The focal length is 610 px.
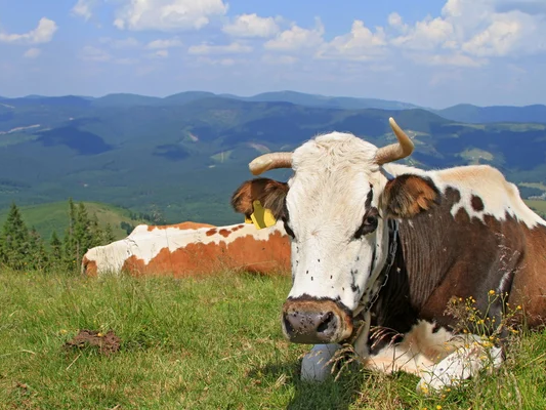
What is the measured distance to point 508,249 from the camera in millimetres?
5846

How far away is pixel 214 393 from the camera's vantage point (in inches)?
211

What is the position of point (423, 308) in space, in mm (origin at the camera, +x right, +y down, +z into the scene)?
(1377, 941, 5546)

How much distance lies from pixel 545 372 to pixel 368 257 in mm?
1611

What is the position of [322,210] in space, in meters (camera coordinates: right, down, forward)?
(0.37, 0.04, 4.57)

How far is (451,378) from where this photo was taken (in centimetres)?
464

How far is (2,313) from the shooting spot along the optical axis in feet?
26.6

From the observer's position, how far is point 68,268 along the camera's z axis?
1306cm

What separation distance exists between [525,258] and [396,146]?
2.12 m

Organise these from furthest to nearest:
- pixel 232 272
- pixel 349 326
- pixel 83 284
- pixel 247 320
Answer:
pixel 232 272, pixel 83 284, pixel 247 320, pixel 349 326

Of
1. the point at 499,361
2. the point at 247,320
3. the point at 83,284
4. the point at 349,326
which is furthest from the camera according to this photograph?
the point at 83,284

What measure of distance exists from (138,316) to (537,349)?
167 inches

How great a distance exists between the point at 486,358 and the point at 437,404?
1.95 ft

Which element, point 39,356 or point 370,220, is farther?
point 39,356

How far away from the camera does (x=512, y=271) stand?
5760mm

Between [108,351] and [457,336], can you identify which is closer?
[457,336]

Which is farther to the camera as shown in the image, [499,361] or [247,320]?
[247,320]

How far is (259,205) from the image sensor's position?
5.55 metres

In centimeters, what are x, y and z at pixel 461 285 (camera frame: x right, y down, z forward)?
(172, 73, 554)

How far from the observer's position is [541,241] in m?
6.52

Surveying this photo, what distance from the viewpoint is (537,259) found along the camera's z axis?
6.23 meters

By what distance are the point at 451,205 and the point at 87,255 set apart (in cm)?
949

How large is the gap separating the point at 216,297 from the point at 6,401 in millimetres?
4182
